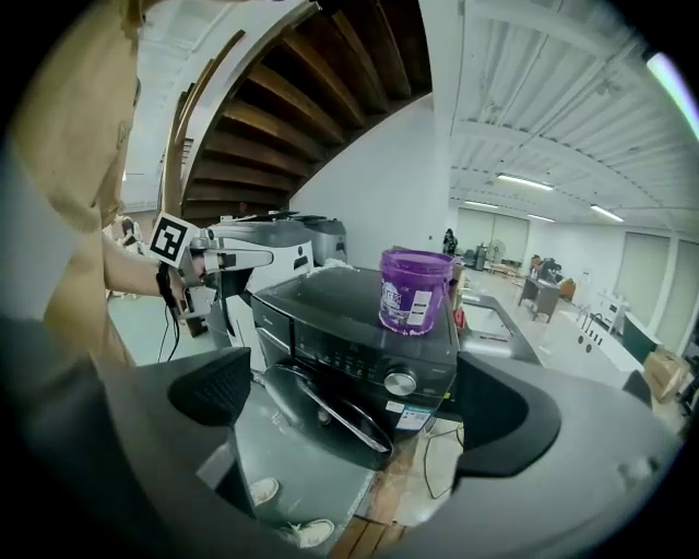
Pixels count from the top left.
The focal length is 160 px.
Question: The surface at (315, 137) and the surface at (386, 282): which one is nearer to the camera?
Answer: surface at (386, 282)

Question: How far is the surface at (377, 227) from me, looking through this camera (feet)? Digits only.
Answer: 5.5

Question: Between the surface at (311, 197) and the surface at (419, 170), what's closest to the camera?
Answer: surface at (419, 170)

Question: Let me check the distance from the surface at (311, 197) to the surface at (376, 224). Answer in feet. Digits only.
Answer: 2.7

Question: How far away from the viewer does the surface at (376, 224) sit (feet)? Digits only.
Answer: 5.5

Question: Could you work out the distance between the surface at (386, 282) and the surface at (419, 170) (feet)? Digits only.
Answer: 5.1

